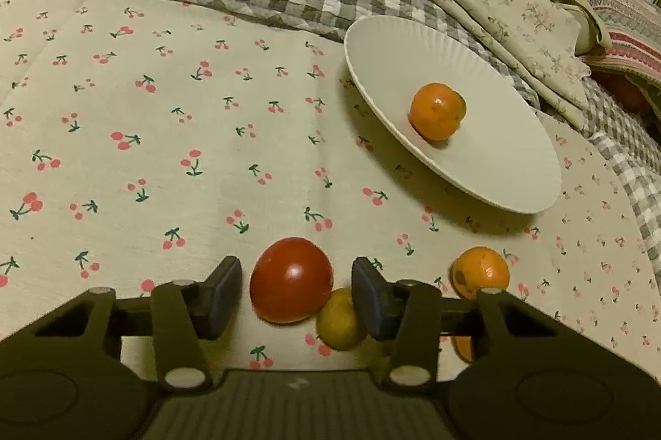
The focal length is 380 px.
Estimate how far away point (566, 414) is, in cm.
4.0
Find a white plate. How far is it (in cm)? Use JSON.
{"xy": [500, 156], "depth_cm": 29.7}
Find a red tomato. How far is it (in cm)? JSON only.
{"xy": [292, 278], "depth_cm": 14.7}
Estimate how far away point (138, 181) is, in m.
0.183
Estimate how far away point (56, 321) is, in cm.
7.1
